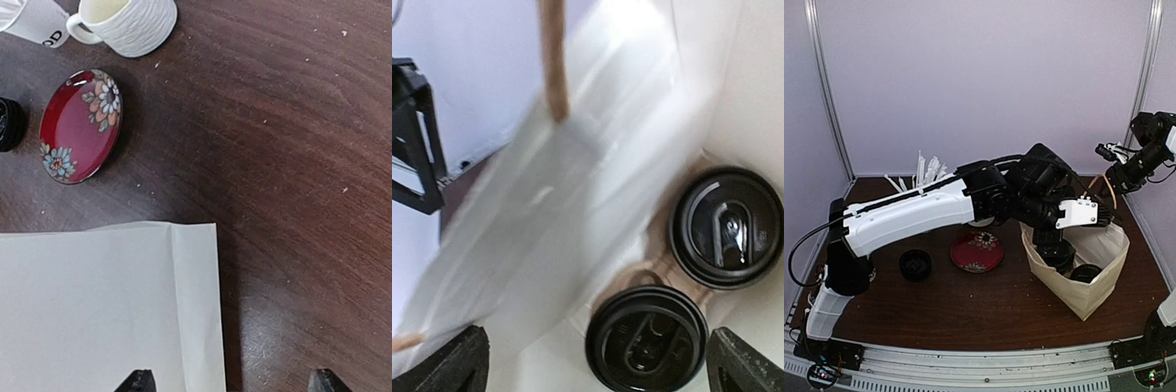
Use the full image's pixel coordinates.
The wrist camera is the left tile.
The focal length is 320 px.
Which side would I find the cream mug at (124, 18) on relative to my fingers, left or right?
Left.
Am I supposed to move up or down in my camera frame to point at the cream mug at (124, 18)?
Up.
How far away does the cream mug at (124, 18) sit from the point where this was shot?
28.1 cm.
